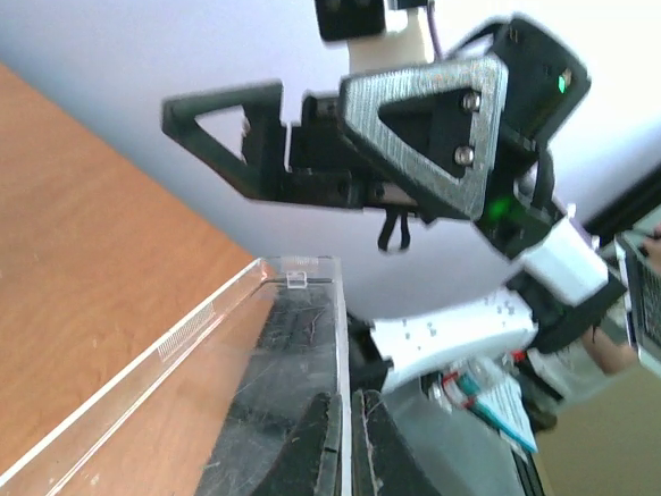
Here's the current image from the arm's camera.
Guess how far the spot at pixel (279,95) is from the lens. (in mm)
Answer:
It's 245 mm away.
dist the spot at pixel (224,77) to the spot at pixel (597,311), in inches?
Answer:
About 23.0 in, straight-line.
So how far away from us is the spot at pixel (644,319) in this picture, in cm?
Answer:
I'd say 61.5 cm.
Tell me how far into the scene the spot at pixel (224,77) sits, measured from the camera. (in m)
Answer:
I'd say 0.663 m.
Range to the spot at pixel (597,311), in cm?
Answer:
It's about 47.5 cm away.
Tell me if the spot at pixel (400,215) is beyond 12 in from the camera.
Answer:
no
